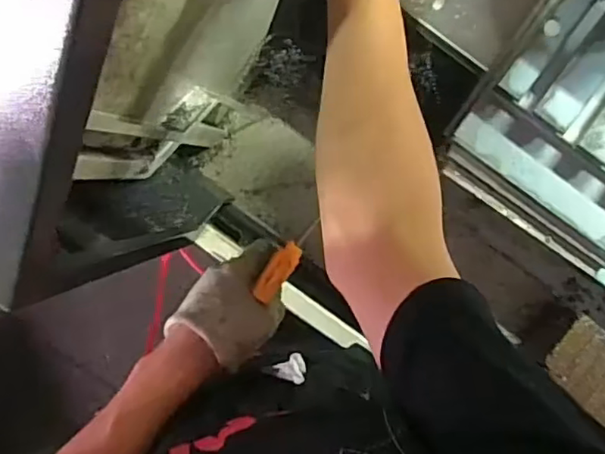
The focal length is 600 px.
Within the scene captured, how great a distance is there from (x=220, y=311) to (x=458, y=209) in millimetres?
455

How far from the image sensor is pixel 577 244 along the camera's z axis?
54.6cm

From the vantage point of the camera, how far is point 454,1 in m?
0.606

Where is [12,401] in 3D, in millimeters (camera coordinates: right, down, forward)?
(-698, 424, 1617)

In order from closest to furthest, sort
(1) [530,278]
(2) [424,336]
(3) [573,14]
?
(2) [424,336] < (3) [573,14] < (1) [530,278]

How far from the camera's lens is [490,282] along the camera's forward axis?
845 mm

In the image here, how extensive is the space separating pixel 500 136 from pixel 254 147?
39.8 cm

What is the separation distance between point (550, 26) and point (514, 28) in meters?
0.107

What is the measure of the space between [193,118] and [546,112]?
36.5 cm

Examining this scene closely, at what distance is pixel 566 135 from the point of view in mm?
528

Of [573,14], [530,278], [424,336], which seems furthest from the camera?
[530,278]

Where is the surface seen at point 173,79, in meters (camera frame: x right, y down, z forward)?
(-0.123, -0.148, 0.616)

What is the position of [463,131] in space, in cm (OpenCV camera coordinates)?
(15.1, -8.9, 54.4)

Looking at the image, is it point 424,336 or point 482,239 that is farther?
point 482,239

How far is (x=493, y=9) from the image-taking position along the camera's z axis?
609 mm

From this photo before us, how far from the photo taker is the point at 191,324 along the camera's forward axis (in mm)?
501

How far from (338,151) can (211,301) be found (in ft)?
0.556

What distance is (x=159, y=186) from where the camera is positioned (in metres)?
0.712

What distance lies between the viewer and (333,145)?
1.380 feet

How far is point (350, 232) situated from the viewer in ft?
1.365

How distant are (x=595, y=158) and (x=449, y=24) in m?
0.210

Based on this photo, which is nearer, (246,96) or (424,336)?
(424,336)
